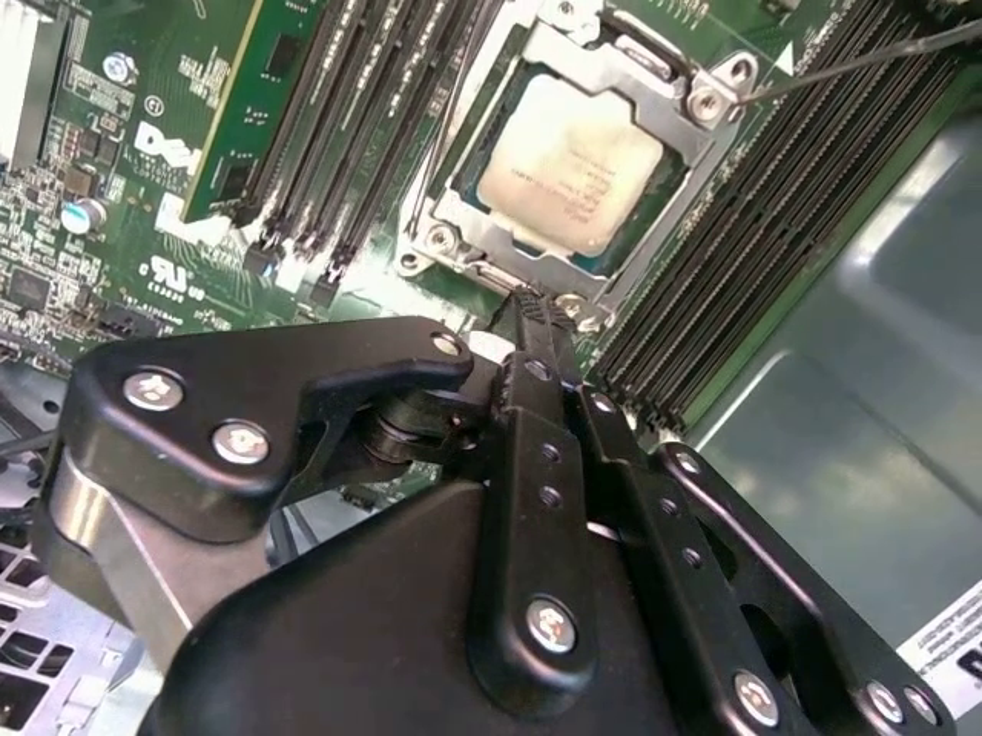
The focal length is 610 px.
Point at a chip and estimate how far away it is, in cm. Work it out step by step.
Position in the image: (571, 167)
Edge pixels: (528, 243), (610, 92)
Apparent size = √((610 - 528)² + (243 - 92)²) = 172 px
Real size ≈ 4.7 cm
Depth = focal length × real size / apparent size = 610 × 4.7 / 172 = 16.7 cm
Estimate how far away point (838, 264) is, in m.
0.194
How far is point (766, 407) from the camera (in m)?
0.198
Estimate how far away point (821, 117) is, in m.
0.173
